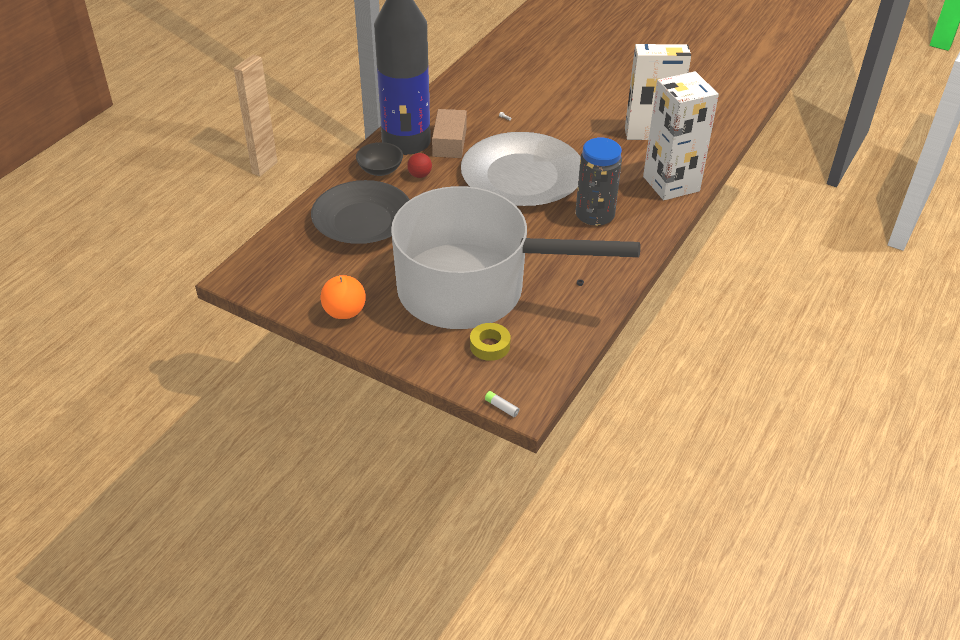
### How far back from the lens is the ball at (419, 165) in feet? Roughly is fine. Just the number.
6

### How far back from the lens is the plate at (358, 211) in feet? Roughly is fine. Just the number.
6

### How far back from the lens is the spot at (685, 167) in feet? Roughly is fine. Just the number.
6

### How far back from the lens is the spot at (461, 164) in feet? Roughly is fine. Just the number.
6

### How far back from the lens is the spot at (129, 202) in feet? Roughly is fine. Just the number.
10

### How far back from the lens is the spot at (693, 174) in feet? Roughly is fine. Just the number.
6

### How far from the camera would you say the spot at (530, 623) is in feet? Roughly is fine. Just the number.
7

